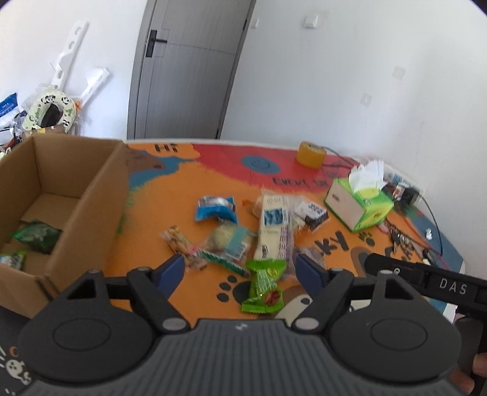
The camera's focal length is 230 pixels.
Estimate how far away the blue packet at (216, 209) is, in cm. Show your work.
Actual size ≈ 3.0 cm
Endpoints: (216, 218), (217, 196)
Size in the image = sqrt((217 - 216)^2 + (218 - 196)^2) = 22 px
Depth = focal length * actual size / size in the image = 230 * 3.0 / 22 = 31.4 cm
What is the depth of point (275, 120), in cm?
135.2
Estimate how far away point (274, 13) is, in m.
1.192
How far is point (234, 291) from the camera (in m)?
0.235
